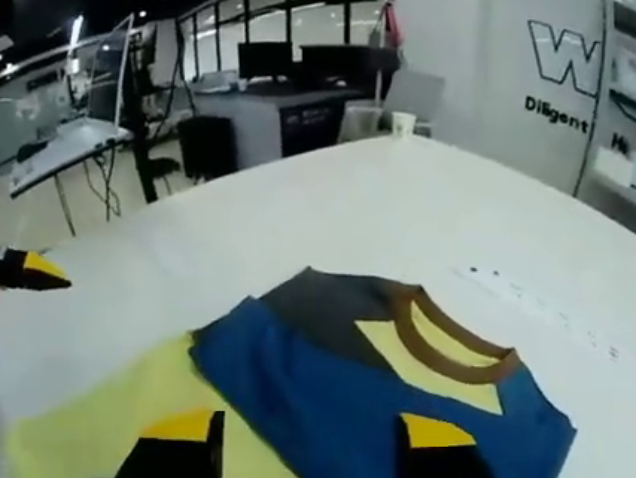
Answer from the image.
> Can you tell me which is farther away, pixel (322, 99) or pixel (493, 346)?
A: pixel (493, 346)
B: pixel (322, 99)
B: pixel (322, 99)
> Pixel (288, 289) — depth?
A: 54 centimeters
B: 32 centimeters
B: 32 centimeters
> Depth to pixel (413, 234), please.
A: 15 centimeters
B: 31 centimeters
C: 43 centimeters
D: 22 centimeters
C: 43 centimeters
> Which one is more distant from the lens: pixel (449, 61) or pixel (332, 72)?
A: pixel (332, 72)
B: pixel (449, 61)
A: pixel (332, 72)
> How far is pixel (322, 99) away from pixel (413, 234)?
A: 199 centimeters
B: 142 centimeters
A: 199 centimeters
